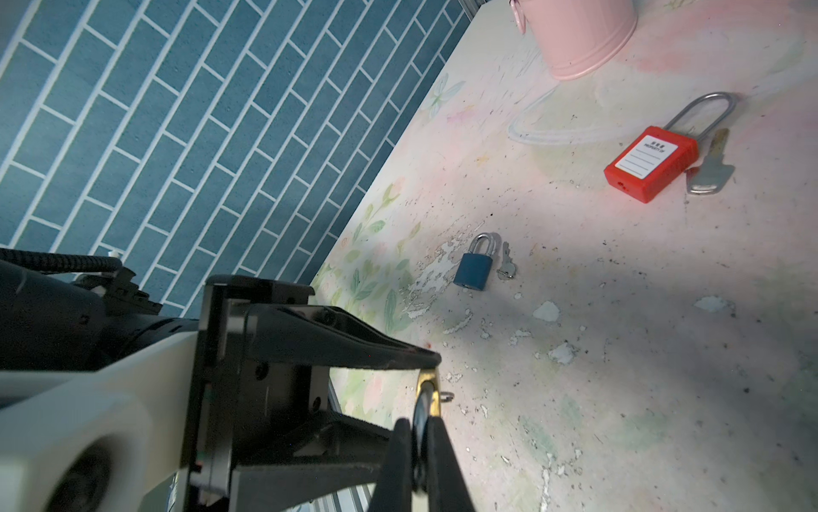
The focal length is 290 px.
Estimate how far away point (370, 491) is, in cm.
30.3
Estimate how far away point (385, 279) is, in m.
0.442
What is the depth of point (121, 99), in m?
0.455
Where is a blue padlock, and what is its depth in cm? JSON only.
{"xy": [475, 263], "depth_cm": 31.3}
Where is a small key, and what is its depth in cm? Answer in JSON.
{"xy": [507, 271], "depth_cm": 29.5}
